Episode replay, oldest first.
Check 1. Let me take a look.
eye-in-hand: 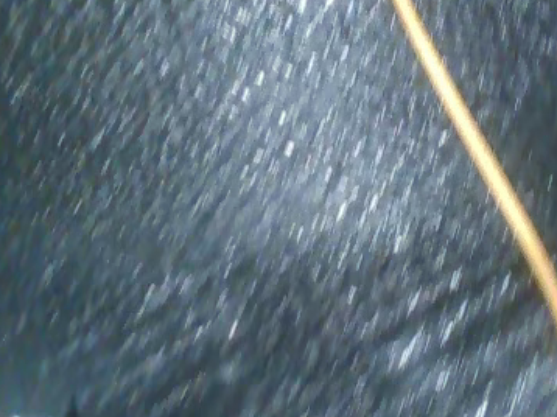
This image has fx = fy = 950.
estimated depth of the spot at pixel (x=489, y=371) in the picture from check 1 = 36.3 cm
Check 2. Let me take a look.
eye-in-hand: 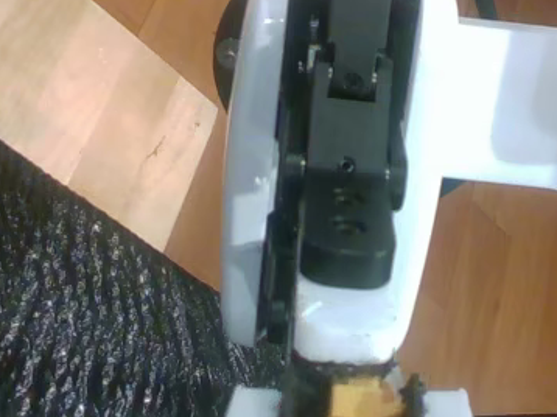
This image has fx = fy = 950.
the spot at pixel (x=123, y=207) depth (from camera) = 71.5 cm
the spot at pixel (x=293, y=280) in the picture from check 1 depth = 37.8 cm
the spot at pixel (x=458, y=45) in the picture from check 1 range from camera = 38.9 cm
